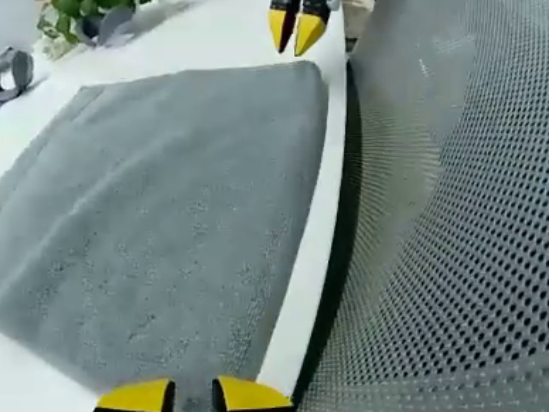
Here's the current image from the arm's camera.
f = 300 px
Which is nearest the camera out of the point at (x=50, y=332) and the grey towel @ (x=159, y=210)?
The point at (x=50, y=332)
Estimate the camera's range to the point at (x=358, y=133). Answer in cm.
Roughly 26.3 cm
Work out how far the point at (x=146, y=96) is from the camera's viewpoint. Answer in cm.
Roughly 33.0 cm
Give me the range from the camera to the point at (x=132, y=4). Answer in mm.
Roughly 538 mm
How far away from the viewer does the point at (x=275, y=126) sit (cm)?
Roughly 26.8 cm
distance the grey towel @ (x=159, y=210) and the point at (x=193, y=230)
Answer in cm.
Roughly 3.5 cm
